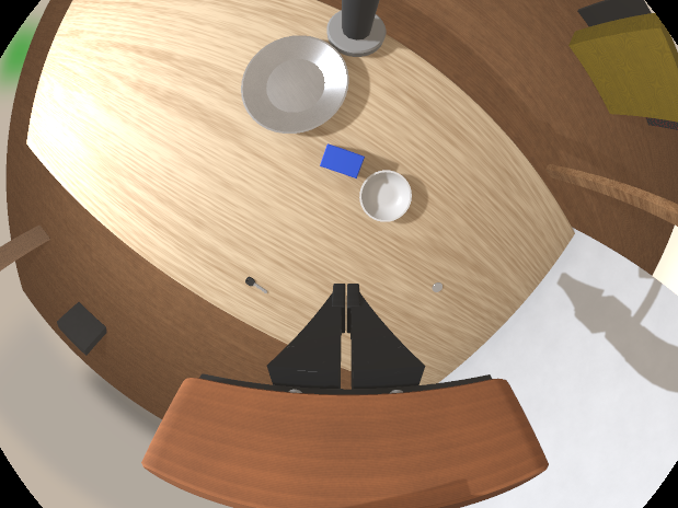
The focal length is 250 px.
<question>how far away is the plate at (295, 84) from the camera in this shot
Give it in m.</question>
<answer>0.310 meters</answer>
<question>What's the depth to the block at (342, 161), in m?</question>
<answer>0.328 meters</answer>
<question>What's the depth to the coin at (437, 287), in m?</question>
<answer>0.455 meters</answer>
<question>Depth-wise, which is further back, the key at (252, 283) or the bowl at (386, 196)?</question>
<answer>the key</answer>
